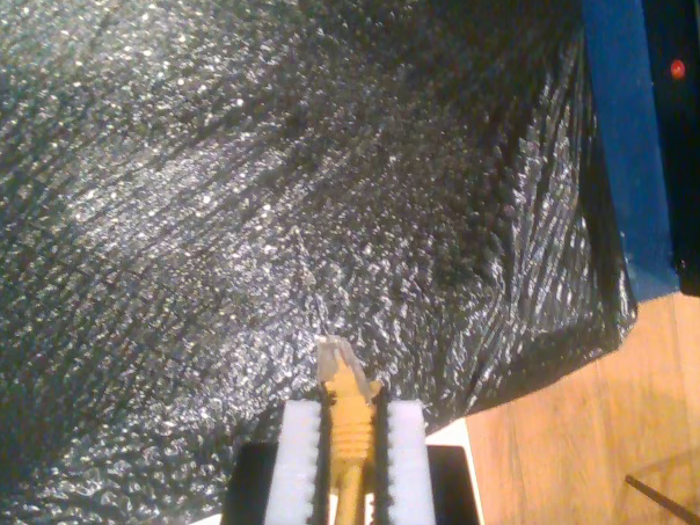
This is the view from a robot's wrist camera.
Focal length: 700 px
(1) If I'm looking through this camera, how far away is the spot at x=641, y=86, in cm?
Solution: The distance between the lens and the spot at x=641, y=86 is 45.0 cm.
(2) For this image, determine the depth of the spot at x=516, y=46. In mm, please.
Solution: Relative to the camera, the spot at x=516, y=46 sits at a depth of 379 mm.
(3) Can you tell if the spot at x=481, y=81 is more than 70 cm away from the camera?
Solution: No.
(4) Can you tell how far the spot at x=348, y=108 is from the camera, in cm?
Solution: The distance from the camera to the spot at x=348, y=108 is 35.1 cm.
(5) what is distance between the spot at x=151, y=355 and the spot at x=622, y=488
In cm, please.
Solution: The spot at x=151, y=355 and the spot at x=622, y=488 are 117.0 cm apart.
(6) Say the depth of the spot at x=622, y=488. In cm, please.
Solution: The distance between the lens and the spot at x=622, y=488 is 127.5 cm.
